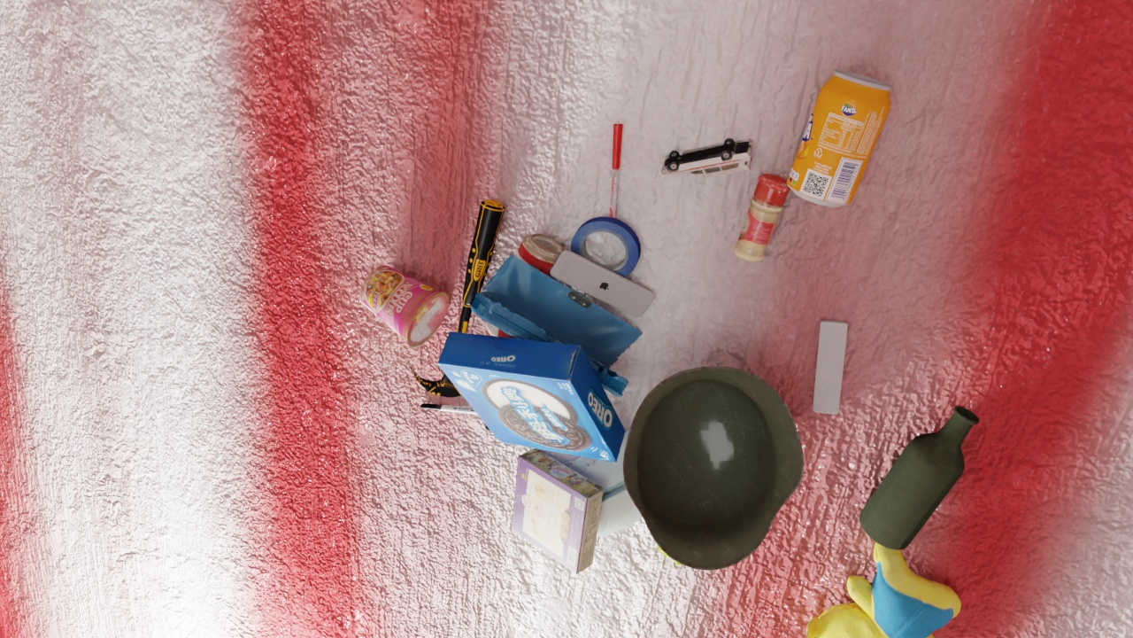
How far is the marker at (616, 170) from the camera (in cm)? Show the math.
Opposite edges: (618, 123), (612, 217)
Real size across the line of sight: about 12.6 cm
Apparent size = sqrt((618 - 612)^2 + (217 - 123)^2) = 94 px
Focal length: about 810 px
Depth = focal length * real size / apparent size = 810 * 12.6 / 94 = 108.6 cm
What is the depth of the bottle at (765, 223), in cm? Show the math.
Opposite edges: (776, 175), (748, 261)
Real size across the line of sight: about 11.3 cm
Apparent size = sqrt((776 - 748)^2 + (261 - 175)^2) = 90 px
Depth = focal length * real size / apparent size = 810 * 11.3 / 90 = 101.7 cm
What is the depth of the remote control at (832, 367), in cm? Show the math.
Opposite edges: (834, 320), (825, 414)
Real size across the line of sight: about 12.4 cm
Apparent size = sqrt((834 - 825)^2 + (414 - 320)^2) = 94 px
Depth = focal length * real size / apparent size = 810 * 12.4 / 94 = 106.9 cm
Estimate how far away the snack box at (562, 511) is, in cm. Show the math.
Opposite edges: (527, 451), (581, 571)
Real size across the line of sight: about 20.3 cm
Apparent size = sqrt((581 - 527)^2 + (571 - 451)^2) = 132 px
Depth = focal length * real size / apparent size = 810 * 20.3 / 132 = 124.6 cm
